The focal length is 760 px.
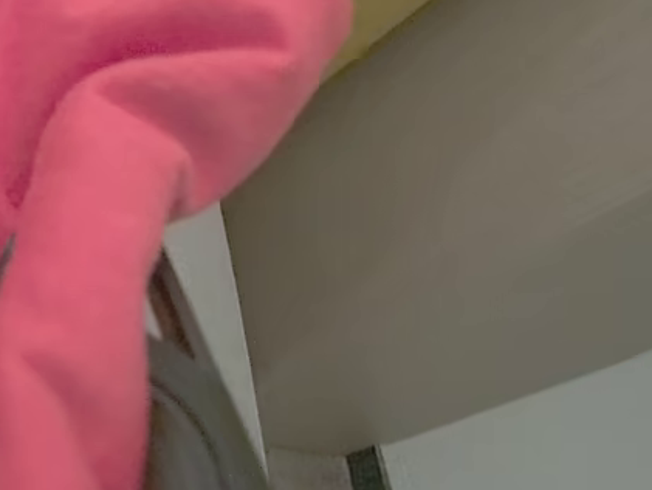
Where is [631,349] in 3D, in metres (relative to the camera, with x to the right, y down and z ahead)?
(0.240, 0.084, 0.746)

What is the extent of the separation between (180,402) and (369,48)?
22.13 inches

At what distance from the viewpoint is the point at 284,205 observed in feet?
2.107

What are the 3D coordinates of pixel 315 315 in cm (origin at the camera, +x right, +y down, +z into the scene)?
(-1.0, 5.4, 62.0)

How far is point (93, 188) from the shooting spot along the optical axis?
3.09 inches

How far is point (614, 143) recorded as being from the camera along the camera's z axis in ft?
1.678

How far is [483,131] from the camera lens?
1.819ft

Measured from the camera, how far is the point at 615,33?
516mm

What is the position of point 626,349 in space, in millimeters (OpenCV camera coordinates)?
(236, 84, 743)

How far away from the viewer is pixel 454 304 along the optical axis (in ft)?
1.935

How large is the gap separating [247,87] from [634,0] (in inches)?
18.59

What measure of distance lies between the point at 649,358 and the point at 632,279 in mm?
166

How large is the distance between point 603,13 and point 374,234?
0.199 metres

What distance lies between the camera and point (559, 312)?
2.093 ft

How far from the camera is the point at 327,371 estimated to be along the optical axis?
0.676 meters

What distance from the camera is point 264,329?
648 mm
